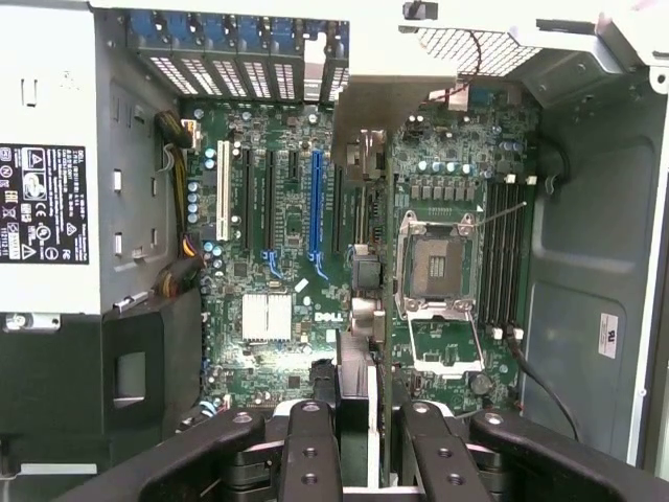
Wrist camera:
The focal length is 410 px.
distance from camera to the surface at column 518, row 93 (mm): 353
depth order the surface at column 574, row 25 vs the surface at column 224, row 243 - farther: surface at column 224, row 243
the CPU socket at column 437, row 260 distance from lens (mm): 385
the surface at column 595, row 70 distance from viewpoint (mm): 254
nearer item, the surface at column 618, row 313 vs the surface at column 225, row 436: surface at column 225, row 436
